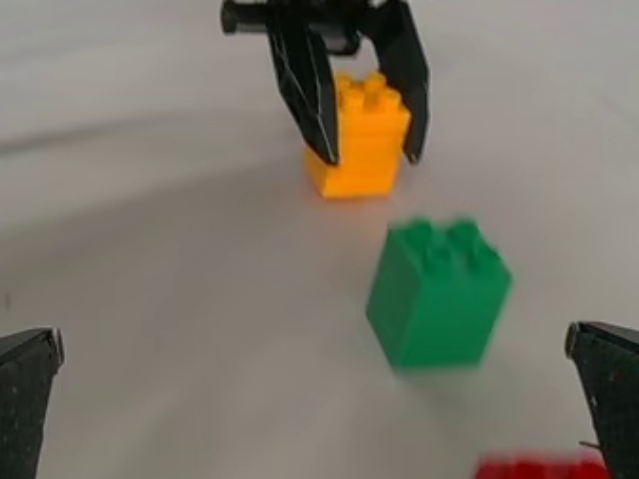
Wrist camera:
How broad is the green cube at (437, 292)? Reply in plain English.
I'd estimate 0.047 m.

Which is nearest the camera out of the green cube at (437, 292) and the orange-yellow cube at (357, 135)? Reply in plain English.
It looks like the green cube is nearer.

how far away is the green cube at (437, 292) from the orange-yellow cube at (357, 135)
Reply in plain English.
Just about 0.105 m.

